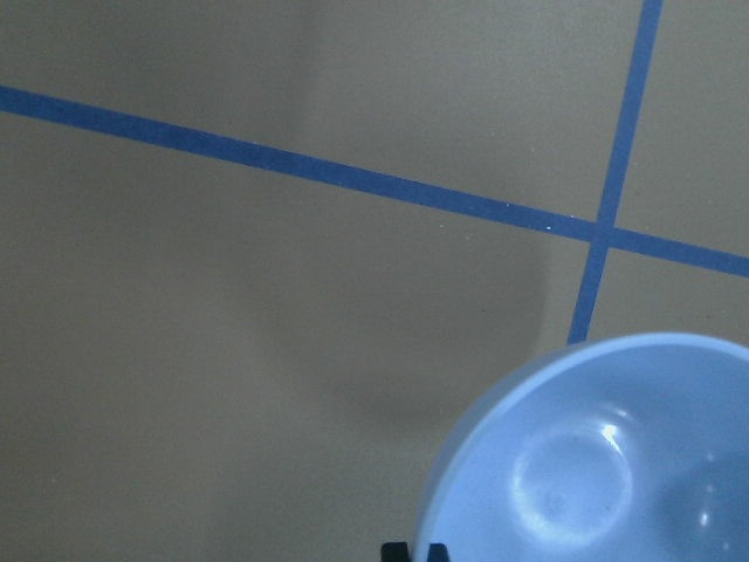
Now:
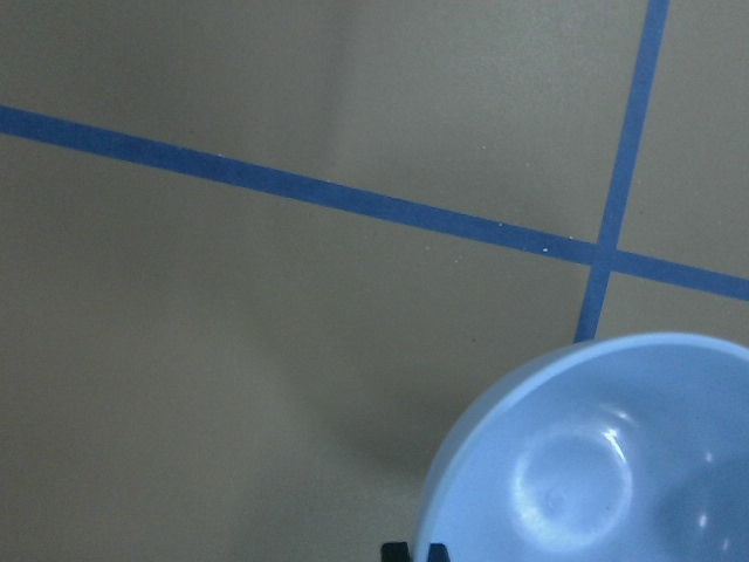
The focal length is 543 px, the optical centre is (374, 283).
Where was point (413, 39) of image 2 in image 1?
[427, 34]
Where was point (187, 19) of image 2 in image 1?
[224, 19]
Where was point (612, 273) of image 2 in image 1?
[610, 249]
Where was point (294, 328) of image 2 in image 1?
[320, 299]
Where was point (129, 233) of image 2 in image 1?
[173, 213]
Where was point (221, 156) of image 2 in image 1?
[254, 143]
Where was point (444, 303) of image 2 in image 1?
[455, 277]
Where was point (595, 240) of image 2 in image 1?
[594, 219]
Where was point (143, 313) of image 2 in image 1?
[185, 285]
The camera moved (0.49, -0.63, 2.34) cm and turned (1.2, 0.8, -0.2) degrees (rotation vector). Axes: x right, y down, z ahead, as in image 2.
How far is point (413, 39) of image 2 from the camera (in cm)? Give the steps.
Match in image 1: (427, 34)
Lens distortion: small
Corrected for the turn = (427, 34) rotated by (-1.2, -0.8, 0.2) degrees = (420, 48)
Shift in y = 48 - 39 = 9 px, too small to triangulate
Estimated depth ~ 21.9 cm
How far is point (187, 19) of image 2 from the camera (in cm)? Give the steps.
Match in image 1: (224, 19)
Lens distortion: small
Corrected for the turn = (224, 19) rotated by (-1.2, -0.8, 0.2) degrees = (218, 31)
Shift in x = 218 - 187 = 31 px
Pixels from centre = 218 - 374 = -156 px
Depth = (focal length * move right - pixels from centre * move ahead) / shift = (543 * 0.49 - (-156) * 2.34) / 31 = (266.07 - (-365.04)) / 31 = 631.11 / 31 = 20.4 cm
